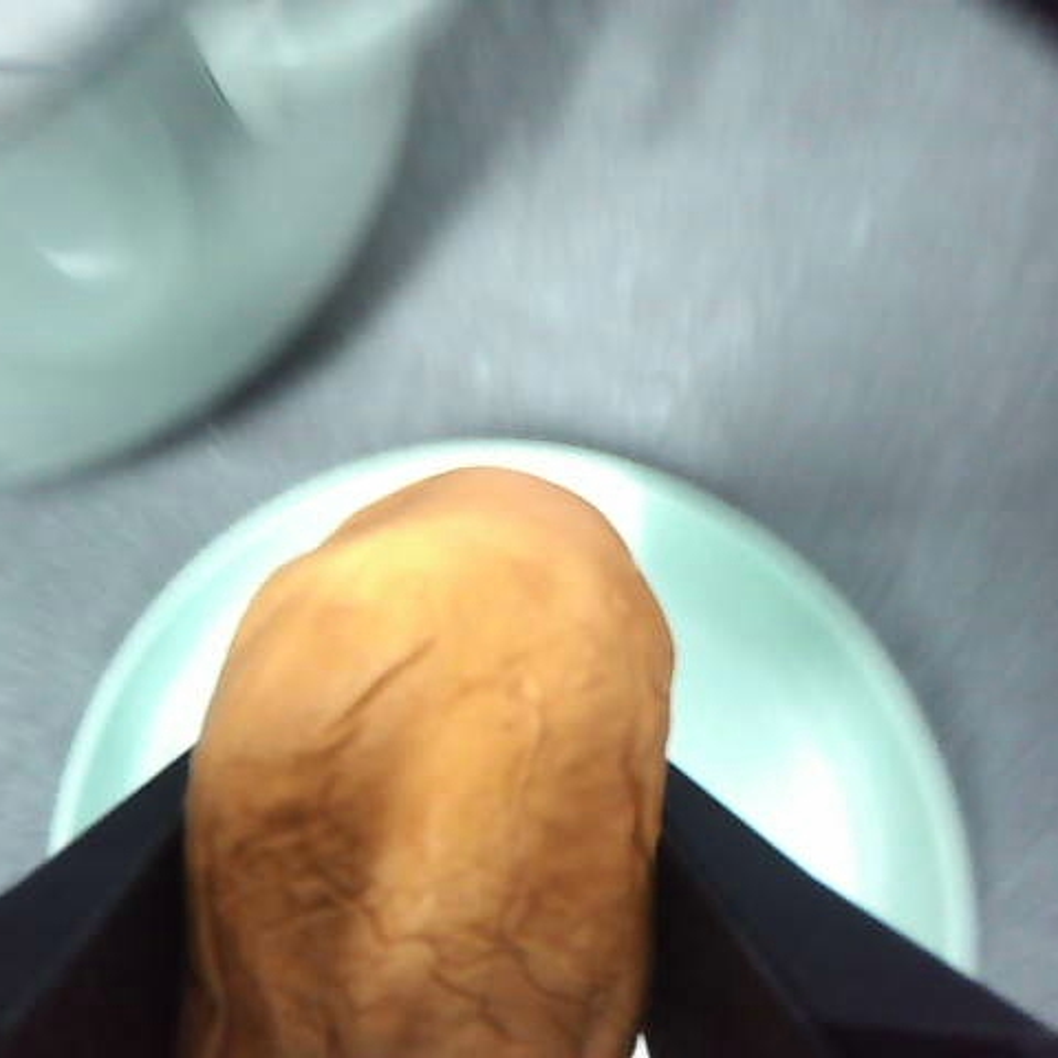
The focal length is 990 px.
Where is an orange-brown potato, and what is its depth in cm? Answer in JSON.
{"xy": [424, 794], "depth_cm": 8.5}
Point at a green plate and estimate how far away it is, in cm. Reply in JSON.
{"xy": [796, 721], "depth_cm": 23.5}
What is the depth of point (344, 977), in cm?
8.1
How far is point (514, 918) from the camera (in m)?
0.084
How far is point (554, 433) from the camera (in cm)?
26.9
